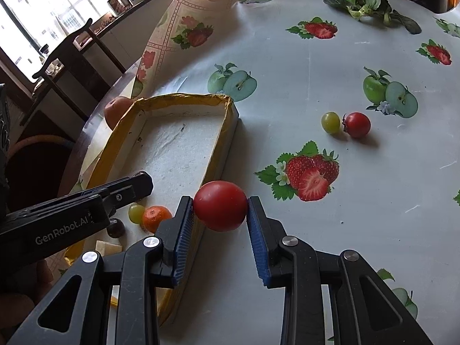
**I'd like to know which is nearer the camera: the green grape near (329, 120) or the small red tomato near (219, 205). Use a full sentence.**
Weighing the green grape near (329, 120) against the small red tomato near (219, 205) for camera distance, the nearer is the small red tomato.

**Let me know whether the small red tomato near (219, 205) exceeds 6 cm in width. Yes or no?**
no

